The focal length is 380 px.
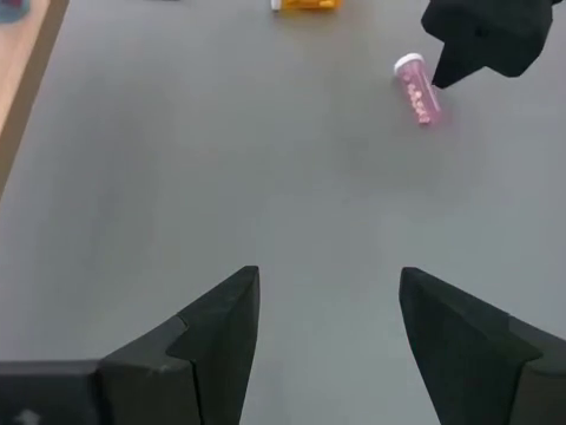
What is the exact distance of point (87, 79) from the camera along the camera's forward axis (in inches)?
13.94

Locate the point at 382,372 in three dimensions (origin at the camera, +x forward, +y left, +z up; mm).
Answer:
(268, -71, -114)

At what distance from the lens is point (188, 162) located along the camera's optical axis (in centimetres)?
32.6

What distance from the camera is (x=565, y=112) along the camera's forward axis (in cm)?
35.2

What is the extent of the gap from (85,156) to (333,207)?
21.2 cm

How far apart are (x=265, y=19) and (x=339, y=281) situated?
271mm

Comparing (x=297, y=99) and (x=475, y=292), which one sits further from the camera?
(x=297, y=99)

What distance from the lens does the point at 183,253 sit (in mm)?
297

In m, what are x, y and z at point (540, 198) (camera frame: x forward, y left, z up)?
(0.319, -0.222, 0.012)

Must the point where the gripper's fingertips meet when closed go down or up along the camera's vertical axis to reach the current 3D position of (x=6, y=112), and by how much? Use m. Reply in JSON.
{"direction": "up", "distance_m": 0.062}

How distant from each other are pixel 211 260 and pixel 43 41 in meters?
0.172

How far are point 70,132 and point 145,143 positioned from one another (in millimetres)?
66

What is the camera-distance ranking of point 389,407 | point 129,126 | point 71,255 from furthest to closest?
point 129,126, point 71,255, point 389,407

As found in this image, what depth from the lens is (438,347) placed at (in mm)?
81

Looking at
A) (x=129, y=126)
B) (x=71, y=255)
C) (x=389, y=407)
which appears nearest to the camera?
(x=389, y=407)

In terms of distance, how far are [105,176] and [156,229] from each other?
0.214 feet

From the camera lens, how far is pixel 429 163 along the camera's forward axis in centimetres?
32.9

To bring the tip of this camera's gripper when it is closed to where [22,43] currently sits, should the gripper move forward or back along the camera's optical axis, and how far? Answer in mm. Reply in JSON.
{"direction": "forward", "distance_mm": 70}

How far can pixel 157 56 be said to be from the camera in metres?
0.366

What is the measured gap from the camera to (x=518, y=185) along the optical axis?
323mm

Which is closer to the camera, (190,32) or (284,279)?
(284,279)

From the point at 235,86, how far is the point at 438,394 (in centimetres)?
32.3

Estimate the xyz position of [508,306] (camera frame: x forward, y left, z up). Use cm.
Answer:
(28.5, -17.4, -7.2)

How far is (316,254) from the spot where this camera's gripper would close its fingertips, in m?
0.191

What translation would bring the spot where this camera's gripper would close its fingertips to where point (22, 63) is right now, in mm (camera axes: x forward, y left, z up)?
(66, 131, 87)

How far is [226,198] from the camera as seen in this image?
0.314m

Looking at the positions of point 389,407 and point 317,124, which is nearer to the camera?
point 389,407
